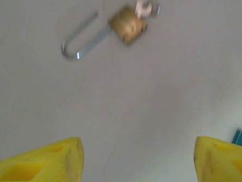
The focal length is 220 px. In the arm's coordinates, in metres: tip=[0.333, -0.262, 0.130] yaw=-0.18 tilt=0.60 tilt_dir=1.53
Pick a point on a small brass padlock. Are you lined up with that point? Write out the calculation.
Small brass padlock: pixel (127, 26)
Going straight down, the gripper lands at: (150, 121)
Gap right in the picture ≈ -0.018 m
Gap up in the picture ≈ 0.087 m
Picture right, in the arm's axes = (cos(yaw), sin(yaw)) = (cos(-0.18), sin(-0.18)) = (0.984, -0.179)
Picture up, in the arm's axes = (-sin(yaw), cos(yaw)) = (0.179, 0.984)
Move = gap right * picture right + gap up * picture up = -0.018 * (0.984, -0.179) + 0.087 * (0.179, 0.984) = (-0.002, 0.089) m
New position = tip + move = (0.333, -0.262) + (-0.002, 0.089) = (0.331, -0.173) m
Distance to move = sqrt((-0.002)^2 + 0.089^2) = 0.089 m
Lined up (within 0.02 m)? 0.089 >= 0.02, so no
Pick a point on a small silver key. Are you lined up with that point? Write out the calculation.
Small silver key: pixel (146, 8)
Going straight down, the gripper lands at: (150, 121)
Gap right in the picture ≈ -0.001 m
Gap up in the picture ≈ 0.108 m
Picture right, in the arm's axes = (cos(yaw), sin(yaw)) = (cos(-0.18), sin(-0.18)) = (0.984, -0.179)
Picture up, in the arm's axes = (-sin(yaw), cos(yaw)) = (0.179, 0.984)
Move = gap right * picture right + gap up * picture up = -0.001 * (0.984, -0.179) + 0.108 * (0.179, 0.984) = (0.018, 0.106) m
New position = tip + move = (0.333, -0.262) + (0.018, 0.106) = (0.351, -0.156) m
Distance to move = sqrt(0.018^2 + 0.106^2) = 0.108 m
Lined up (within 0.02 m)? 0.108 >= 0.02, so no
